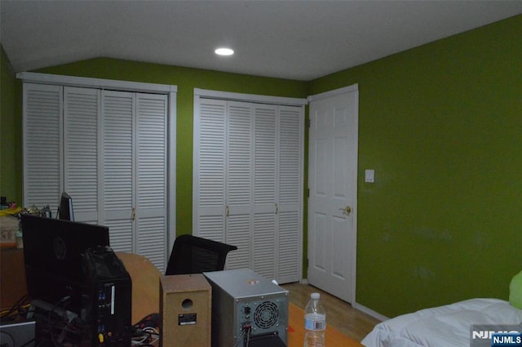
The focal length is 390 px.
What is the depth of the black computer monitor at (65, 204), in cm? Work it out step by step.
Edges: (65, 192), (65, 220)
Physical span: about 16.4 cm
Apparent span = 220 - 192 = 28 px
Depth = focal length * physical span / apparent span = 390 * 16.4 / 28 = 228.4 cm
